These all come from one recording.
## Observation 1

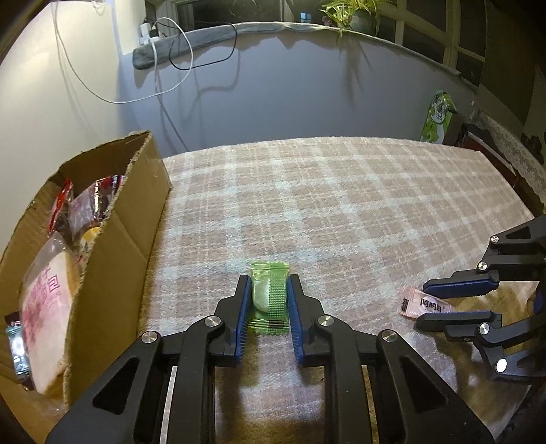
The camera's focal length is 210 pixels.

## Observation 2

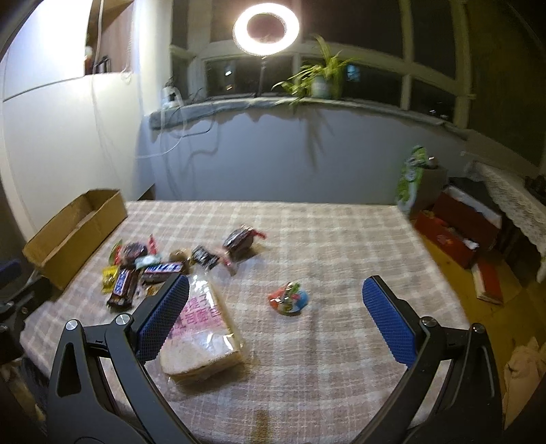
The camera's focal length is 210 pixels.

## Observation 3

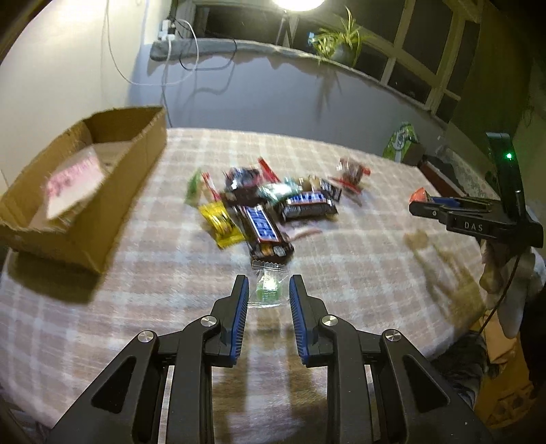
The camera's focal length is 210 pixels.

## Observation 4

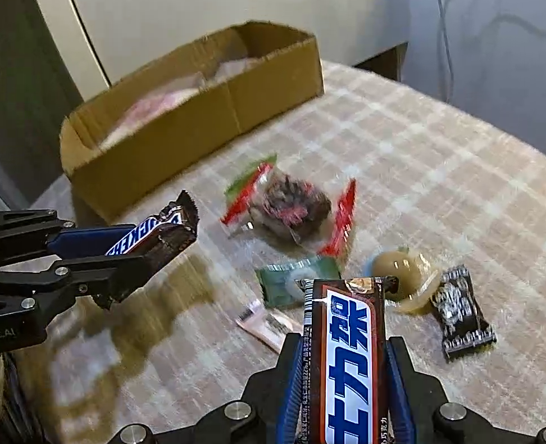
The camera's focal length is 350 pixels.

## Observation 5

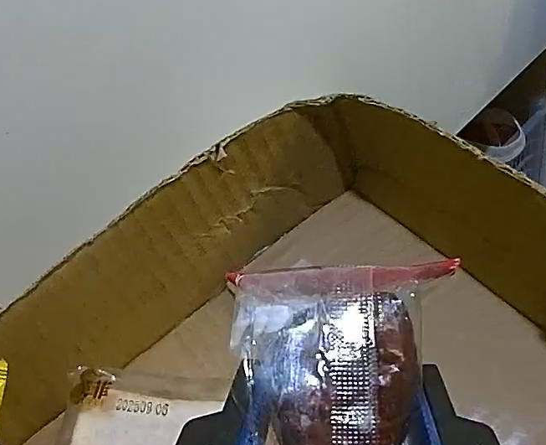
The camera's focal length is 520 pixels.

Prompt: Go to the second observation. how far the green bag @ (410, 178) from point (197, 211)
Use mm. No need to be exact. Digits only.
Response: 827

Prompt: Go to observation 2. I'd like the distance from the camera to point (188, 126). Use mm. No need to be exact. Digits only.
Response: 733

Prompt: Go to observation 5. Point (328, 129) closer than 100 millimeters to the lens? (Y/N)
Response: N.

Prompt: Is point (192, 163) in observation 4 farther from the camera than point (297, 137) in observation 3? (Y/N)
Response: N.

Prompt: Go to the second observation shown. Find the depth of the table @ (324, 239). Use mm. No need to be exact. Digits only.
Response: 340

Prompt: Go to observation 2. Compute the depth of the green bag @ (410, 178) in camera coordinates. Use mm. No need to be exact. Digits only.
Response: 752

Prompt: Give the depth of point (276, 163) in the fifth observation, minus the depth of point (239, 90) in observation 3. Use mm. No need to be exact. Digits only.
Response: -411

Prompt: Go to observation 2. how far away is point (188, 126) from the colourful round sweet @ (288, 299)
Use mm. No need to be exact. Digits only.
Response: 763

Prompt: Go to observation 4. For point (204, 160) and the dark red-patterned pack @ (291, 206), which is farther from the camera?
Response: point (204, 160)

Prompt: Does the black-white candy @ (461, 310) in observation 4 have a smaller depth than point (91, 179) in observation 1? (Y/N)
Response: Y.

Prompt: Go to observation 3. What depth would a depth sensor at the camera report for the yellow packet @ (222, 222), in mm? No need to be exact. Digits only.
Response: 184

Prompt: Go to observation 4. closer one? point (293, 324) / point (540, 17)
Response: point (293, 324)

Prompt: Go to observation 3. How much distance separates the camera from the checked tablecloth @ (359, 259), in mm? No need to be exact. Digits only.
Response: 206

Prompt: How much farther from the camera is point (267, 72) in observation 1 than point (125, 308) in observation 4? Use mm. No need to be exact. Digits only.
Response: 271

